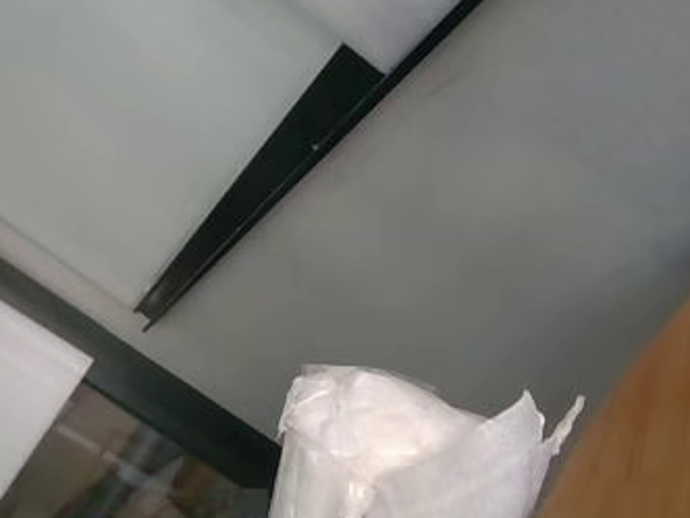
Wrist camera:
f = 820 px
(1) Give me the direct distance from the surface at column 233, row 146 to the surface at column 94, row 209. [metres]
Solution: The Euclidean distance from the surface at column 233, row 146 to the surface at column 94, row 209 measures 0.57 meters.
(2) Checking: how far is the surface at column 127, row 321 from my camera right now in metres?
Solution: Along the camera's viewing axis, the surface at column 127, row 321 is 2.07 meters out.
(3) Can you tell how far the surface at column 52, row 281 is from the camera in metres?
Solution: The surface at column 52, row 281 is at a depth of 2.10 meters.
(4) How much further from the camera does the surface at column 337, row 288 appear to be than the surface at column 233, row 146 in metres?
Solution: With the surface at column 233, row 146 set to zero depth, the surface at column 337, row 288 sits at 0.19 meters.
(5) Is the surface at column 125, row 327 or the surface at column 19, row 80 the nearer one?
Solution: Depth-wise, of the surface at column 125, row 327 and the surface at column 19, row 80, the nearer is the surface at column 19, row 80.
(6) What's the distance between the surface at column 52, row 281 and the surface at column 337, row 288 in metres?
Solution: In the real scene, the surface at column 52, row 281 and the surface at column 337, row 288 are separated by 1.17 meters, point to point.
